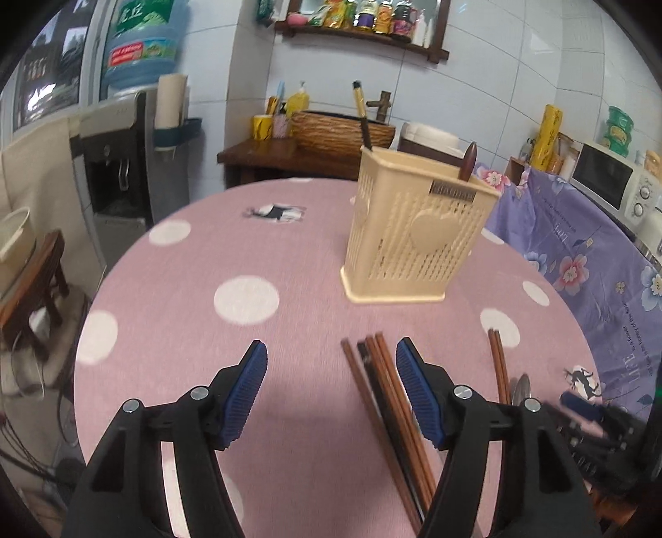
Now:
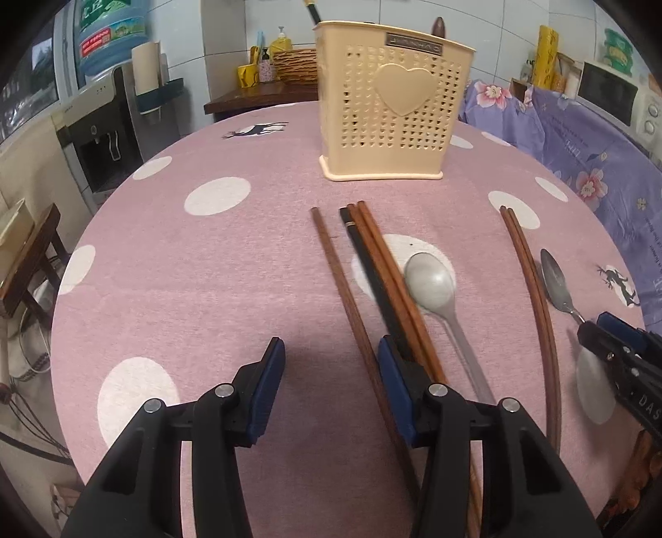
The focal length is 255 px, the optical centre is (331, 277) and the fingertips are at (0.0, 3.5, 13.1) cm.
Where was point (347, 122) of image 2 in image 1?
[377, 258]
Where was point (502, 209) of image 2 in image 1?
[490, 331]
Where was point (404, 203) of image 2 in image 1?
[412, 333]
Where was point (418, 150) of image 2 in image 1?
[430, 280]
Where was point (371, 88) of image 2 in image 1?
[406, 232]
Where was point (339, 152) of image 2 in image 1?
[364, 280]
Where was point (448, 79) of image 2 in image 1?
[471, 222]
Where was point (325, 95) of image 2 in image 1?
[363, 230]
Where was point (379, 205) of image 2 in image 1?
[392, 336]
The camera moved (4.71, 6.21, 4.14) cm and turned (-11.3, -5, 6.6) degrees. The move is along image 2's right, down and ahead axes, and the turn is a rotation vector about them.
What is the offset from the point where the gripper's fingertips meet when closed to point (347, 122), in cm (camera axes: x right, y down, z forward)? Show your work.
In image 1: (377, 258)
Lens distortion: too large to triangulate
Depth ~ 19.1 cm
Right of the camera ~ 1.3 cm
Down from the camera ~ -13.4 cm
Offset = (right, down, depth) - fingertips = (1.3, -13.4, 19.1) - (0.0, 3.5, 13.1) = (1.3, -16.9, 6.0) cm
If I closed now, would that point be between the fingertips? no
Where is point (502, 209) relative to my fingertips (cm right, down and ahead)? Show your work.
In image 1: (490, 331)
Lens distortion: too large to triangulate
Depth ~ 21.5 cm
Right of the camera ~ 17.8 cm
Down from the camera ~ -7.1 cm
Offset = (right, down, depth) - fingertips = (17.8, -7.1, 21.5) - (0.0, 3.5, 13.1) = (17.8, -10.6, 8.4) cm
If I closed now, would that point be between the fingertips? no
